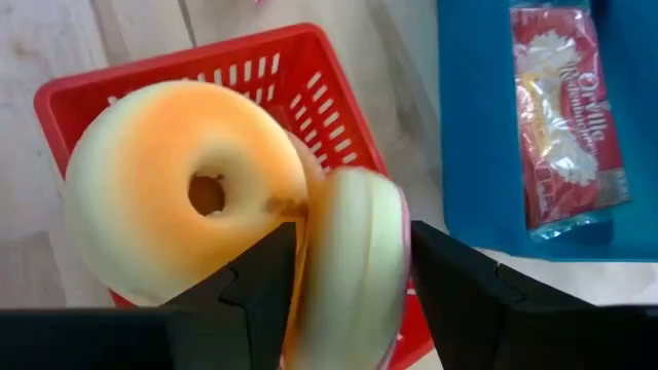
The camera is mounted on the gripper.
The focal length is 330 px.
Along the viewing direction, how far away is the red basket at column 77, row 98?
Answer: 12.7 centimetres or so.
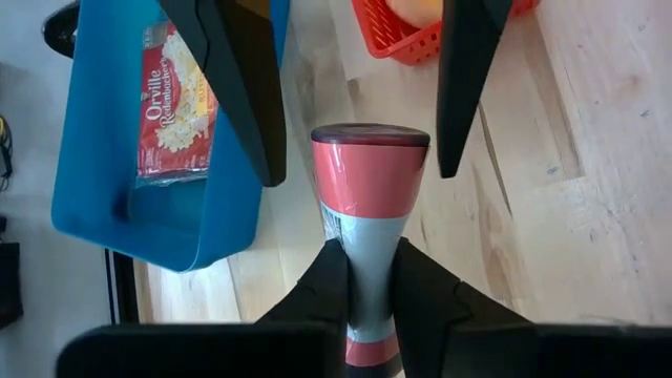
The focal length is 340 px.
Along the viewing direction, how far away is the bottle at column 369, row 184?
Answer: 7.4 centimetres or so.
